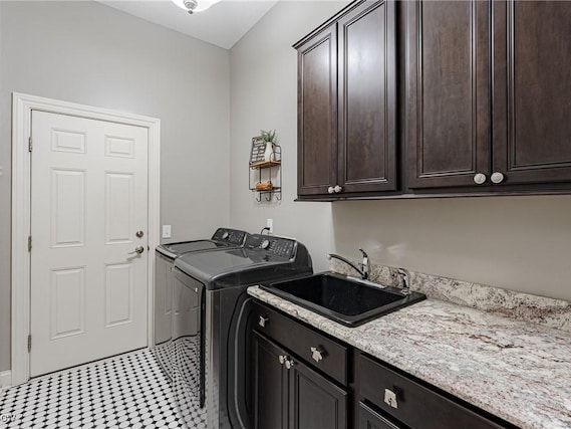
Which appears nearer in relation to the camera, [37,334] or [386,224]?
[386,224]

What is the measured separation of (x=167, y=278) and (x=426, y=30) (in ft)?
7.02

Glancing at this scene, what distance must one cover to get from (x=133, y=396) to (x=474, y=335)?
2164 millimetres

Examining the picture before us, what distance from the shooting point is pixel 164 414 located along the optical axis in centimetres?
186

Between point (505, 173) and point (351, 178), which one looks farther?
point (351, 178)

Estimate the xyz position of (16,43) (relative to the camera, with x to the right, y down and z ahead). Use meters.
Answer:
(-1.97, -1.25, 2.11)

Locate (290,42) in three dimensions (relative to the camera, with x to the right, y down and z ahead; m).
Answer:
(0.04, -1.36, 2.31)

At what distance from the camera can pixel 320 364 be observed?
3.75 feet

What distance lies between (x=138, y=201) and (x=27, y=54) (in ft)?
4.33

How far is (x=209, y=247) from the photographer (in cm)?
239

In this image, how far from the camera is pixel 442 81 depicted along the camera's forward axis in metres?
1.08

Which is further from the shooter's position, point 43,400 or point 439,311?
point 43,400

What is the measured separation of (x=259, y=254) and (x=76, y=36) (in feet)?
7.59

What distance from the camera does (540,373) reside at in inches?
30.9

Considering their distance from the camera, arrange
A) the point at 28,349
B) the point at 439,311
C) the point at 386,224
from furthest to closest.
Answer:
the point at 28,349 > the point at 386,224 > the point at 439,311

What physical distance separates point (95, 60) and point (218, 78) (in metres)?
1.12

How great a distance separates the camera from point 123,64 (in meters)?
2.55

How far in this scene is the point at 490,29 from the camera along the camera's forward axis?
3.14 feet

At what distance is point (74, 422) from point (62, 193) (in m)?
1.61

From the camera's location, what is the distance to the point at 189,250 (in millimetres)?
2260

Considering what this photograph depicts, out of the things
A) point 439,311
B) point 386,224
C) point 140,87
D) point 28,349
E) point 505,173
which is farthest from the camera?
point 140,87

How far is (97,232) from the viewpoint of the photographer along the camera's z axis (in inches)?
96.6

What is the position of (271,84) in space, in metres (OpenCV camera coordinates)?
(-0.12, -1.11, 2.51)
